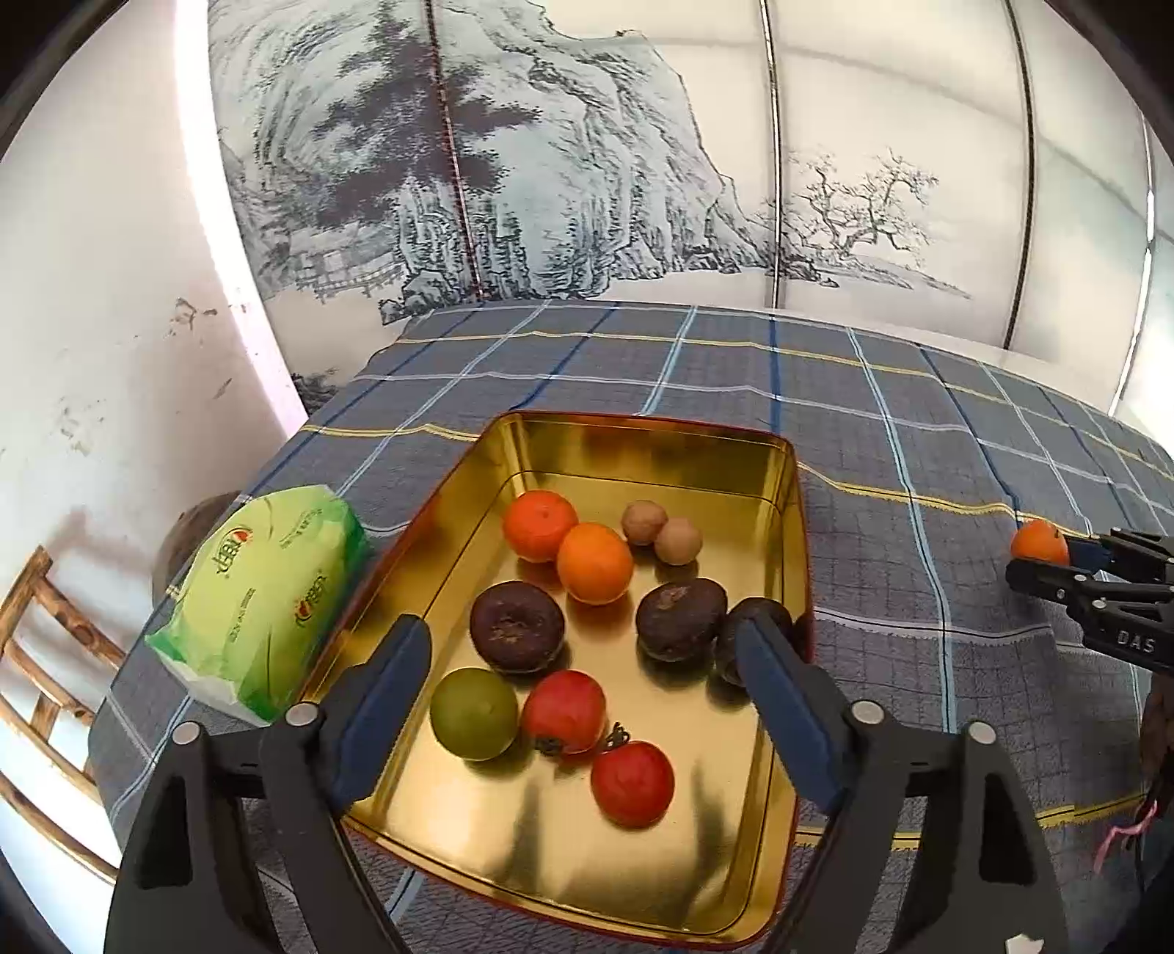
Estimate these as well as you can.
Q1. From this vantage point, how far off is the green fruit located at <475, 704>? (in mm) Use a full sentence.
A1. Measured from the camera, the green fruit located at <475, 704> is 151 mm away.

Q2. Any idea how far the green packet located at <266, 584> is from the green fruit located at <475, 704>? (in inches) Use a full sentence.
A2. Between the green packet located at <266, 584> and the green fruit located at <475, 704>, the distance is 4.7 in.

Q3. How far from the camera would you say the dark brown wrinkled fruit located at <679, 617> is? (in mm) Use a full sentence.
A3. The estimated depth of the dark brown wrinkled fruit located at <679, 617> from the camera is 179 mm.

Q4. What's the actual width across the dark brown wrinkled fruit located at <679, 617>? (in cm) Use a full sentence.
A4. The estimated width of the dark brown wrinkled fruit located at <679, 617> is 3.8 cm.

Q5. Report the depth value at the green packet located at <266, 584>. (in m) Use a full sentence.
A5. The distance from the camera to the green packet located at <266, 584> is 0.176 m.

